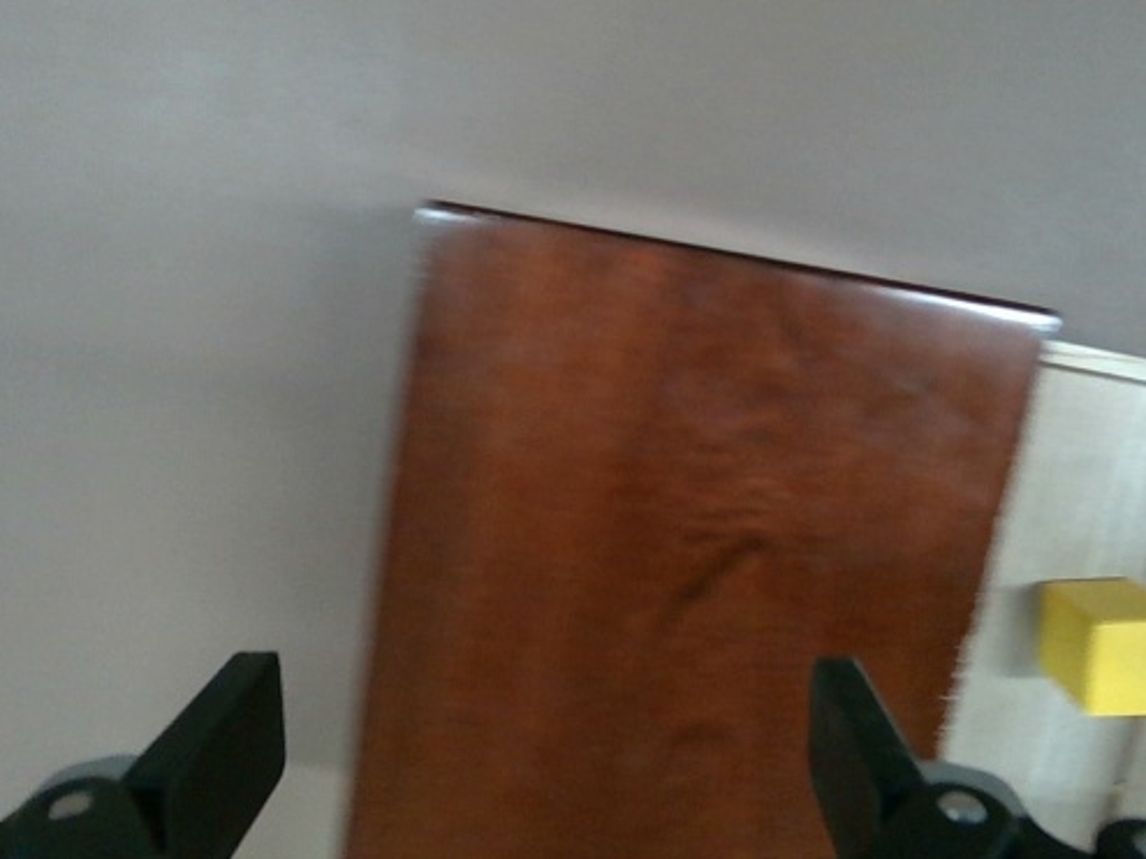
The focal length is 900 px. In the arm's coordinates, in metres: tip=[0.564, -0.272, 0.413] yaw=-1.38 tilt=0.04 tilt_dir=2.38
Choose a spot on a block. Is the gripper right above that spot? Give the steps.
Block: at (1117, 644)
Where the gripper would land: (595, 456)
Error right in the picture ~ 0.251 m
Error up in the picture ~ -0.112 m
Picture right, in the arm's axes = (cos(yaw), sin(yaw)) = (cos(-1.38), sin(-1.38)) = (0.190, -0.982)
Picture up, in the arm's axes = (-sin(yaw), cos(yaw)) = (0.982, 0.190)
Move = error right * picture right + error up * picture up = 0.251 * (0.190, -0.982) + (-0.112) * (0.982, 0.190) = (-0.062, -0.268) m
New position = tip + move = (0.564, -0.272) + (-0.062, -0.268) = (0.502, -0.540) m
Length of the move = sqrt((-0.062)**2 + (-0.268)**2) = 0.275 m
Lined up (within 0.02 m)? 0.275 >= 0.02, so no
